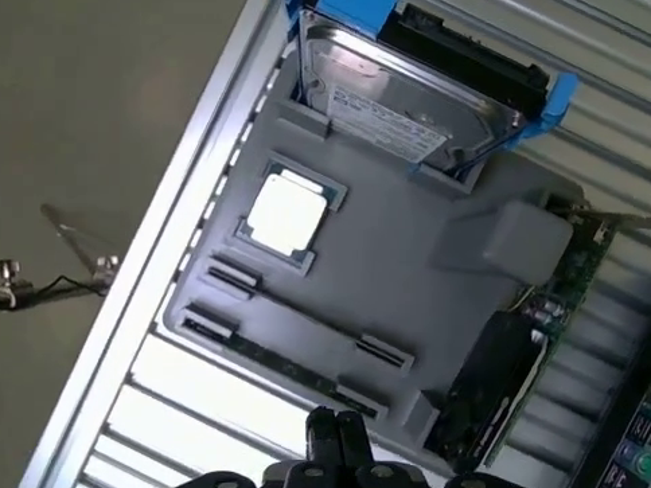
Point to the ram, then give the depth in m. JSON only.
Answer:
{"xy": [281, 366], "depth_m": 0.333}

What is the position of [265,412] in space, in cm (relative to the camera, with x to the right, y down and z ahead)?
(-4.1, 11.5, 35.4)

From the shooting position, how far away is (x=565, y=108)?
7.77 inches

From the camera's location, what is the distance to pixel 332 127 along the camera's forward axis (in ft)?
1.12

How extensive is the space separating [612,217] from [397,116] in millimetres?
117

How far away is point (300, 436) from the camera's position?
0.35 meters

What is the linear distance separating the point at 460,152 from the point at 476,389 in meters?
0.13

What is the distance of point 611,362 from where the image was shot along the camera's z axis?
0.36m

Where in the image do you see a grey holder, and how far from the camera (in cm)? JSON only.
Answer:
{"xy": [400, 285], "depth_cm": 35.1}

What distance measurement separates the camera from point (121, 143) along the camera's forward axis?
1.20 m

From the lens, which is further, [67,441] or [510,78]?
[67,441]

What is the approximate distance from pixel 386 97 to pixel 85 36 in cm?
119.8

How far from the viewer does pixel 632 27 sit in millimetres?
368

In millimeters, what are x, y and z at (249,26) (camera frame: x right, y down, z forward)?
(-52, -146, 362)

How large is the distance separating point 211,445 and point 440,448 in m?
0.15

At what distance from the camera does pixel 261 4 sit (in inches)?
14.31

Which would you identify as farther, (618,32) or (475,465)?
(618,32)

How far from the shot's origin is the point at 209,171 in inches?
14.11

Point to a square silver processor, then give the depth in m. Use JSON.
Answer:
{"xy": [288, 213], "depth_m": 0.338}

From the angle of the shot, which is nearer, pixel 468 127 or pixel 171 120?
pixel 468 127
